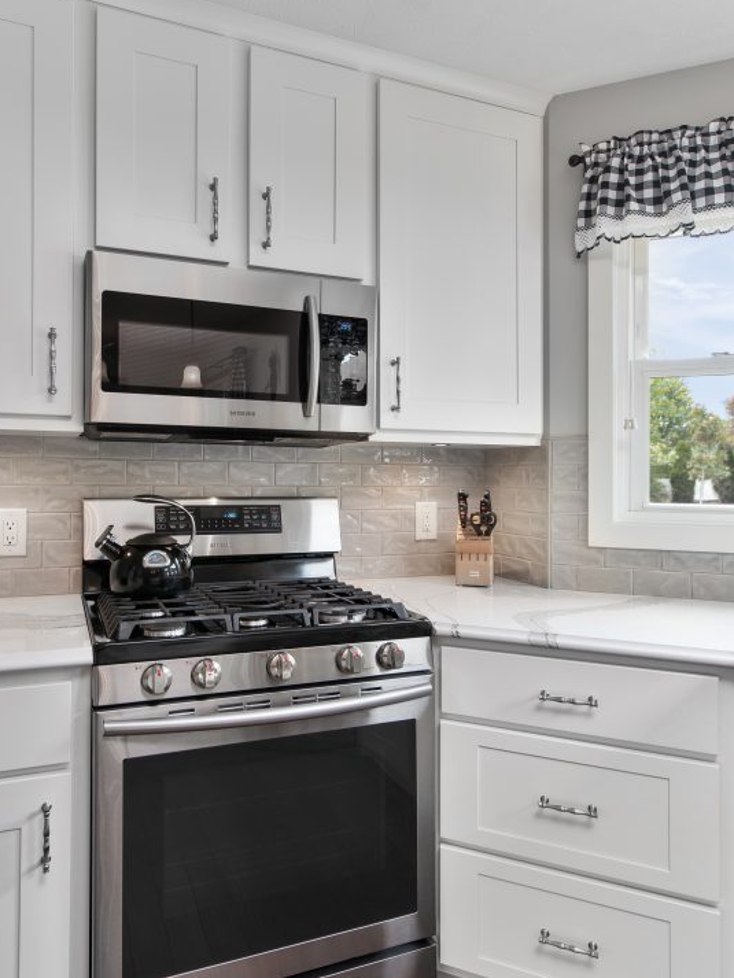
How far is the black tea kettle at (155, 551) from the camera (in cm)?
183.1
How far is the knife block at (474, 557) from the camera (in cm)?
237.5
